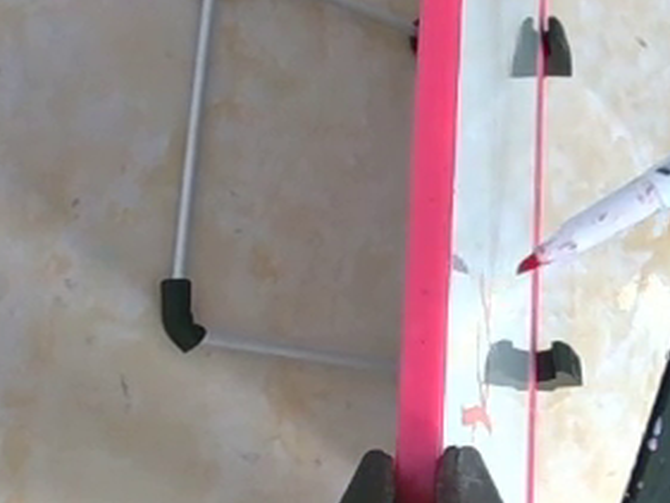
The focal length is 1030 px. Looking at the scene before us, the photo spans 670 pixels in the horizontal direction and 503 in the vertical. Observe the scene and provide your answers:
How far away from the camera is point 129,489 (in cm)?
34.8

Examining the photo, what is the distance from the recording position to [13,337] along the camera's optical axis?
34.0 cm

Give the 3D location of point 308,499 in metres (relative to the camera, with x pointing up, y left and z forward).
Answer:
(-0.093, 0.009, 0.382)

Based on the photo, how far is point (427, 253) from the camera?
0.147m

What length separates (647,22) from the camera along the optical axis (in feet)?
1.792

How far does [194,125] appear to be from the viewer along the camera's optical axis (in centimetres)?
38.9

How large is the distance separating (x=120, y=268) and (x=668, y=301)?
11.23 inches

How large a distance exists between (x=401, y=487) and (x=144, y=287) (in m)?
0.256

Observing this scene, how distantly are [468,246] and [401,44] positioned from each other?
0.300 m

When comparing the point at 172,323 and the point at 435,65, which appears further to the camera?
the point at 172,323

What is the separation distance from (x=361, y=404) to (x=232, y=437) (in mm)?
57

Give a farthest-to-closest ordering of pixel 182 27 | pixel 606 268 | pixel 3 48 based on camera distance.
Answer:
pixel 606 268, pixel 182 27, pixel 3 48

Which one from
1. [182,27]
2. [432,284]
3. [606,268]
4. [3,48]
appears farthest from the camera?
[606,268]

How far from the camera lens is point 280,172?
406mm

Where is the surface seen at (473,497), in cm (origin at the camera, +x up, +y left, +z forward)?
(-2.9, -1.6, 11.8)

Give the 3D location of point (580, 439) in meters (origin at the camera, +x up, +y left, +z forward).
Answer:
(-0.086, -0.113, 0.460)

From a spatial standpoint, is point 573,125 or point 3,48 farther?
point 573,125

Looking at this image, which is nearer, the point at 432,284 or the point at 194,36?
the point at 432,284

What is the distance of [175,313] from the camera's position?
0.365 metres

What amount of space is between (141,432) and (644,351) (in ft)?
0.851

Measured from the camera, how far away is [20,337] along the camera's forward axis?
341mm

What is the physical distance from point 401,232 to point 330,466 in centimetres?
10.3

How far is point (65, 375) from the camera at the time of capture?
345 mm
